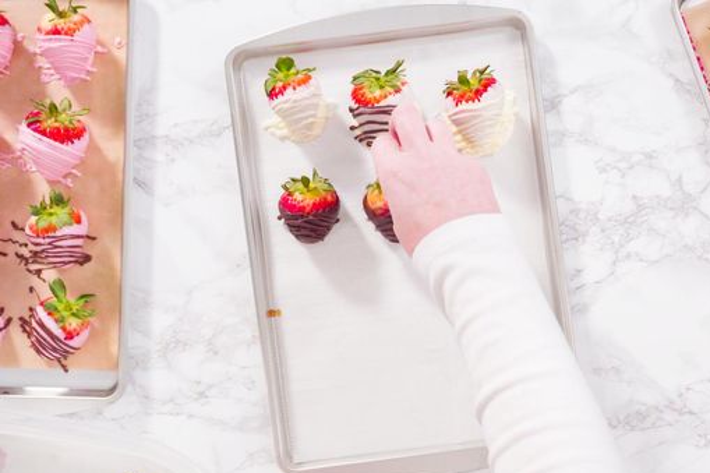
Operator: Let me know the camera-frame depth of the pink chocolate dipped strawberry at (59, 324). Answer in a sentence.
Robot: The distance from the camera to the pink chocolate dipped strawberry at (59, 324) is 921 millimetres.
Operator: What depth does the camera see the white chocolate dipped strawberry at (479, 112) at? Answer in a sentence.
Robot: From where the picture was taken, the white chocolate dipped strawberry at (479, 112) is about 900 millimetres away.
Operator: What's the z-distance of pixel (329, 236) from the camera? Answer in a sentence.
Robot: In camera coordinates, pixel (329, 236) has a depth of 926 millimetres.
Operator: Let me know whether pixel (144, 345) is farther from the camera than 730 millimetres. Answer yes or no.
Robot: yes
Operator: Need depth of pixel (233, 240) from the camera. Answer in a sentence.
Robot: Relative to the camera, pixel (233, 240) sits at a depth of 959 millimetres.
